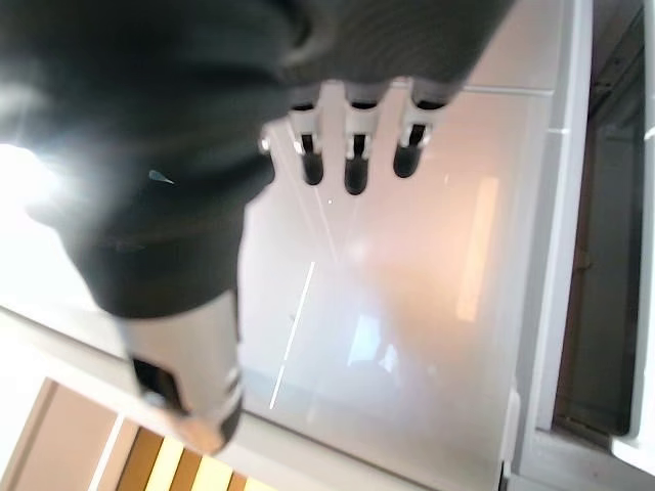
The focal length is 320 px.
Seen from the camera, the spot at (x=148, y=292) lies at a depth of 6cm.
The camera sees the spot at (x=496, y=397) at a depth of 29cm.
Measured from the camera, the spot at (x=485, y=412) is 29cm away.
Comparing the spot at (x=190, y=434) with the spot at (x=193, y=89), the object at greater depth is the spot at (x=190, y=434).
